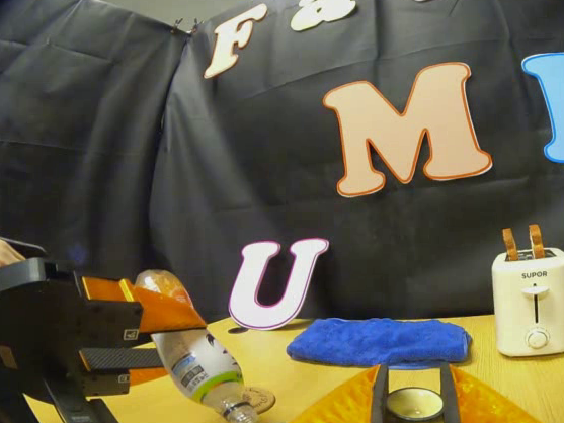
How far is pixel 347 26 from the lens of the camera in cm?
88.4

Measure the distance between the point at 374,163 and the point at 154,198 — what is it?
917 mm

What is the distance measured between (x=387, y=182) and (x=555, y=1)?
0.783 metres

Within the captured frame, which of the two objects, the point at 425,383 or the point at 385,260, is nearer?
the point at 425,383

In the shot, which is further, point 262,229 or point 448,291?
point 262,229

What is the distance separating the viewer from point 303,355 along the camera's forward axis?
1.844ft

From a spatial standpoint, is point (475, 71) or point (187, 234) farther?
point (187, 234)

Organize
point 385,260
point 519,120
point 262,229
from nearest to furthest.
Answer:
1. point 519,120
2. point 385,260
3. point 262,229

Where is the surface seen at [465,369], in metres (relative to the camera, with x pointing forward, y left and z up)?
(0.372, -0.249, -0.274)

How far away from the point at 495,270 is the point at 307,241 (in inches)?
22.16

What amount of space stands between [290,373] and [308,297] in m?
0.397

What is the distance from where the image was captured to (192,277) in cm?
114.2

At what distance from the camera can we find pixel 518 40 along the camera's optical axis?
552 millimetres

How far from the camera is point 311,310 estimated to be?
0.898 m

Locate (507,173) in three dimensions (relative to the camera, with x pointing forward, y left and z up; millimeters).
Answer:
(573, -478, 103)

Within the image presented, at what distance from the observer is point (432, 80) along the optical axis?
68.7 centimetres

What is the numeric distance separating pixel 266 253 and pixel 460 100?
0.701 m

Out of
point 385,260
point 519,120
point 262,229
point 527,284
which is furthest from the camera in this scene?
point 262,229

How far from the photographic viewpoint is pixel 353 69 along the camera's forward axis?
83.3cm

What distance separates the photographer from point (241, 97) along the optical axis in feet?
3.556

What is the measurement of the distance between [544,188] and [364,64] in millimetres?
615

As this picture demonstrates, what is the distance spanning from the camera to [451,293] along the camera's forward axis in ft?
2.188

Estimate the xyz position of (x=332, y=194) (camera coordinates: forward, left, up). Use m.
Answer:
(0.851, -0.133, 0.050)
